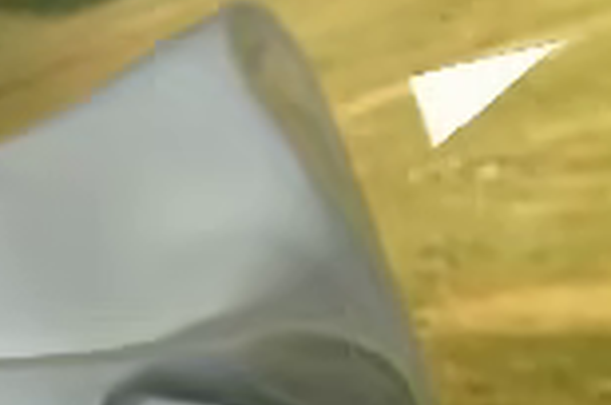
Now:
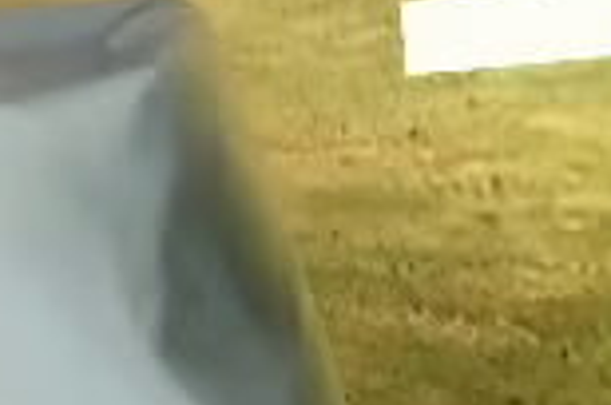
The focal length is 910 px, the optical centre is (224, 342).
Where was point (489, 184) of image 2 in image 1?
moved
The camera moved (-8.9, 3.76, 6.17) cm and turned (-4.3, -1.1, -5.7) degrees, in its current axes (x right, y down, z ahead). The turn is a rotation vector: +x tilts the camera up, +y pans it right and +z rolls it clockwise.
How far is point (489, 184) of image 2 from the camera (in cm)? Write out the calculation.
Same point in image 1: it moved, so can't triangulate
Estimated depth ≈ 20.1 cm
